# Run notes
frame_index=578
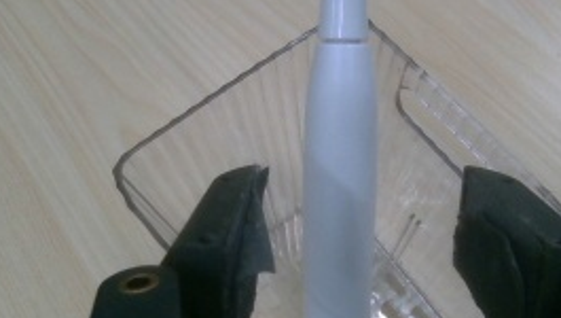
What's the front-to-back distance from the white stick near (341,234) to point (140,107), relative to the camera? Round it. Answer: 0.14 m
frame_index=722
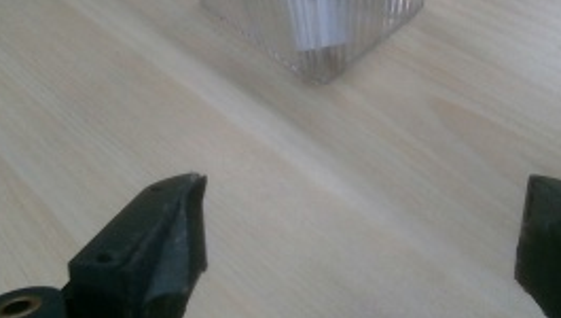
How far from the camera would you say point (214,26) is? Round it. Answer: 0.25 m
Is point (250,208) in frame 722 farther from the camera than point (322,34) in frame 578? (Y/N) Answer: Y
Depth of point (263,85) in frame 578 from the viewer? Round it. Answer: 0.15 m
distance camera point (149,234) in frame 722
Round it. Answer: 0.08 m
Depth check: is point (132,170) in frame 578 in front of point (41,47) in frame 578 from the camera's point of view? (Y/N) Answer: Y
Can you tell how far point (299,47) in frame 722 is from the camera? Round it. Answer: 0.21 m
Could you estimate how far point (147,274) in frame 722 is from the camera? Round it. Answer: 0.07 m
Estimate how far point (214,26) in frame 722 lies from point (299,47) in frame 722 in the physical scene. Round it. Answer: 0.07 m
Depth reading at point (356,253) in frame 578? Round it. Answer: 0.14 m
